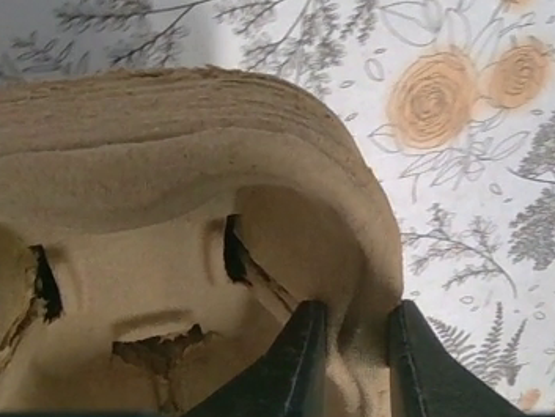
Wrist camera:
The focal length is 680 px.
the surface at (363, 266)-to-surface at (145, 54) depth gap ... 7 cm
farther item, the surface at (84, 123) vs the surface at (341, 280) ... The surface at (341, 280)
the carrier at (96, 199) z-depth ... 12 cm
the surface at (184, 199) observed depth ... 12 cm
dist the surface at (363, 266) to the carrier at (96, 199) ... 5 cm
the surface at (352, 282) depth estimate ... 14 cm
